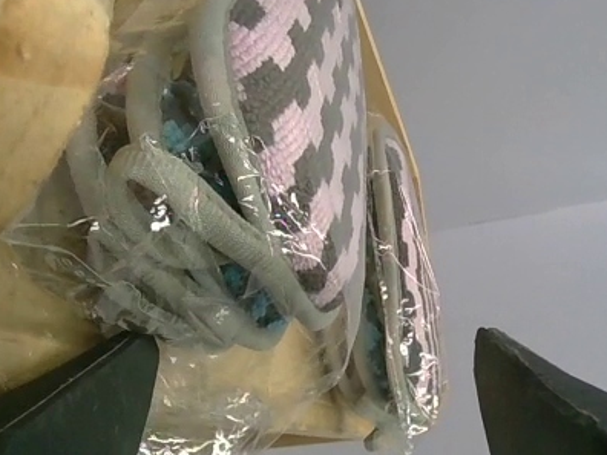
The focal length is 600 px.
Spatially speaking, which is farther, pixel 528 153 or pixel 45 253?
pixel 528 153

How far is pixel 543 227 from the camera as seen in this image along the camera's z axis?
81.0cm

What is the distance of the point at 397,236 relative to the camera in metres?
0.293

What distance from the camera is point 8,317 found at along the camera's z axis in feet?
0.379

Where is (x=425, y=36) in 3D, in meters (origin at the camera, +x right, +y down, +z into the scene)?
(0.103, -0.162, 0.501)

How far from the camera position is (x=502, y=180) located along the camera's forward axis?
73.7cm

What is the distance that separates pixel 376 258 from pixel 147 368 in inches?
6.35

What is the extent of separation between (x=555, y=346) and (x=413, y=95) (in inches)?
15.63

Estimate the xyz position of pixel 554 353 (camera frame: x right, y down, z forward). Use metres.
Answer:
(0.323, 0.162, 0.746)

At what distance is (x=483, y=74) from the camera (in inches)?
21.57

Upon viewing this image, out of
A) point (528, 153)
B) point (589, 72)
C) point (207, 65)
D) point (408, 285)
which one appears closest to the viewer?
point (207, 65)

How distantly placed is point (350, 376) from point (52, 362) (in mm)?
199

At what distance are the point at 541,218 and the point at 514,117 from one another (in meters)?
0.255

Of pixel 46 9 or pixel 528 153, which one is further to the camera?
pixel 528 153

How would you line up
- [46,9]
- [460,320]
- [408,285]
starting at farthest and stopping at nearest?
[460,320]
[408,285]
[46,9]

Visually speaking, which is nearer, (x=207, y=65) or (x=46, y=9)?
(x=46, y=9)

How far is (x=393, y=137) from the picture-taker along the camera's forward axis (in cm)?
31.3

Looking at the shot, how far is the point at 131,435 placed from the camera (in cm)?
13.2

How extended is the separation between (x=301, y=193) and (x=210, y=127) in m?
0.026

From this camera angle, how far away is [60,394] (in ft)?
0.333

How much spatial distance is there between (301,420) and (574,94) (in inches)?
18.43

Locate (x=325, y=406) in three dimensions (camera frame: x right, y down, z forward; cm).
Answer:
(1.2, 9.2, 30.4)

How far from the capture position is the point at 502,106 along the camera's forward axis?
1.951 ft
